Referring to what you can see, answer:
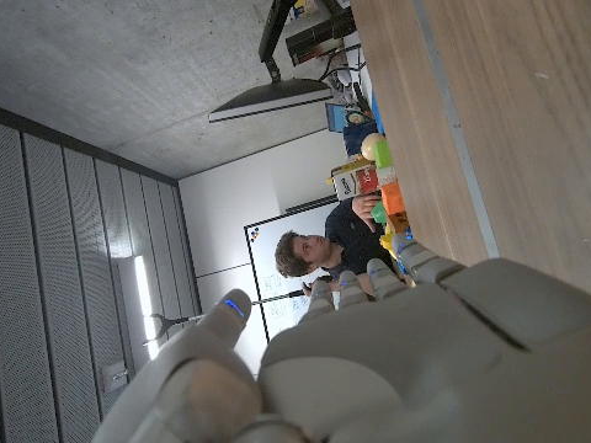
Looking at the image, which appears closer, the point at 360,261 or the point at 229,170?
the point at 360,261

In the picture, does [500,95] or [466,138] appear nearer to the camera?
[500,95]

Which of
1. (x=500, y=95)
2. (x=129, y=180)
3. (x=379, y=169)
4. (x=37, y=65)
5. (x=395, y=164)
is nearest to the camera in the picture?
(x=500, y=95)

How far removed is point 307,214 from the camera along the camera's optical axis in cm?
203.2

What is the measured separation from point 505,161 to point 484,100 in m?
0.044

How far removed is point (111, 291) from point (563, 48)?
6.480 feet

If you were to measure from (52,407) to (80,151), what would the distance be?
127.0cm

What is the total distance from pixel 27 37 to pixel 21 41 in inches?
1.25

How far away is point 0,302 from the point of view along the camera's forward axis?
1.093 meters

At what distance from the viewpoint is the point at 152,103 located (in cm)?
154.2

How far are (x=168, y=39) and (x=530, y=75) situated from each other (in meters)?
1.401

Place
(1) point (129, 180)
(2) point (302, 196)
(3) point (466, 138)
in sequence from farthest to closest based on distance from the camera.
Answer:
(2) point (302, 196)
(1) point (129, 180)
(3) point (466, 138)

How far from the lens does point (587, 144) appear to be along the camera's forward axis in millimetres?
131

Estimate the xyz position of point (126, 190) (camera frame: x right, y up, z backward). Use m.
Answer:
(-1.206, 0.202, -1.941)

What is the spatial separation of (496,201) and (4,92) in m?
1.835

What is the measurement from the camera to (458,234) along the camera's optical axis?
29.8 cm

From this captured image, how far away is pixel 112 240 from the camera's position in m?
1.712

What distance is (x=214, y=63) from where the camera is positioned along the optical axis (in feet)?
4.555

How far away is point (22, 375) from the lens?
3.586ft

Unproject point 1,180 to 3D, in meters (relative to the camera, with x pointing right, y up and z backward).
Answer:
(-1.321, 0.168, -1.220)

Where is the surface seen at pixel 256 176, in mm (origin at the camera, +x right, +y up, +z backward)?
(-347, 364, -2460)

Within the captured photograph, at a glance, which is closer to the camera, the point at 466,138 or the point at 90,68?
the point at 466,138

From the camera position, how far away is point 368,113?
895 millimetres
